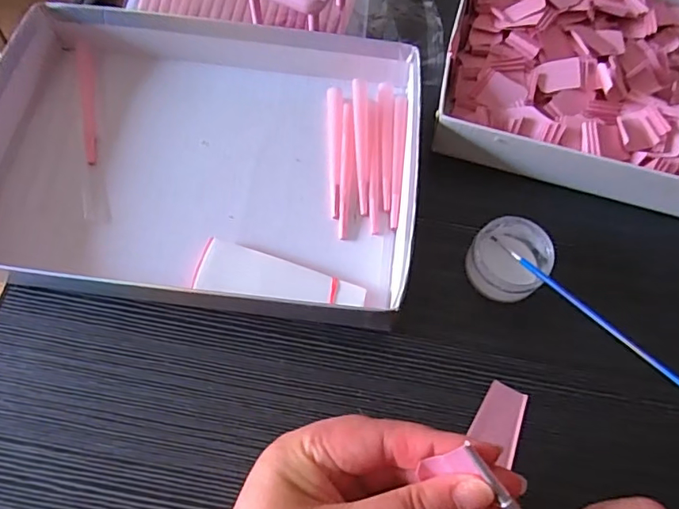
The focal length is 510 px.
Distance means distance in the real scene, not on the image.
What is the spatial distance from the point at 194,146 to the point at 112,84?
0.089 m

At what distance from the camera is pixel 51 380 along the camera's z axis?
1.035 ft

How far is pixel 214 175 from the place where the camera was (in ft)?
1.219

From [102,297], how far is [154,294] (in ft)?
0.116

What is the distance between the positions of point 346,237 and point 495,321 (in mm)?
115

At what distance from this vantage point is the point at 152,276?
0.336 meters

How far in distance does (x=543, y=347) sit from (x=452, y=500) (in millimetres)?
165

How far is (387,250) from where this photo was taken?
0.355 m

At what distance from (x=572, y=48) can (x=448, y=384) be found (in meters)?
0.281

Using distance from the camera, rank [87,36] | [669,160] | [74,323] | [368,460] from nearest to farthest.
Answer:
[368,460] → [74,323] → [669,160] → [87,36]

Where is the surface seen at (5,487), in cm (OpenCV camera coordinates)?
(-18.8, 13.1, 28.6)

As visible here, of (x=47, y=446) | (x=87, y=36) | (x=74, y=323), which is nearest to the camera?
(x=47, y=446)

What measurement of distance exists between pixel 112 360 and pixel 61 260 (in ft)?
0.259

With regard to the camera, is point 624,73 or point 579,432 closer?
point 579,432

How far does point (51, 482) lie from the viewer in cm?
28.9

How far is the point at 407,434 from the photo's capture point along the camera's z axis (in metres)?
0.212

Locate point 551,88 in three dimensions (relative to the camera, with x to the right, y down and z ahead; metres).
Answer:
(0.161, -0.127, 0.389)

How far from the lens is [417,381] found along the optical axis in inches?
12.70

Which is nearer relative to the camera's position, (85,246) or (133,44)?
(85,246)

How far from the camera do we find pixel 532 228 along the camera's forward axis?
0.339m

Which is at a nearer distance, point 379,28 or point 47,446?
point 47,446

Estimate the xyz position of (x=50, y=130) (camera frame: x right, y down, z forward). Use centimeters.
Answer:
(-21.7, -9.3, 38.5)

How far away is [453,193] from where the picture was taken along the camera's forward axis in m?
0.388
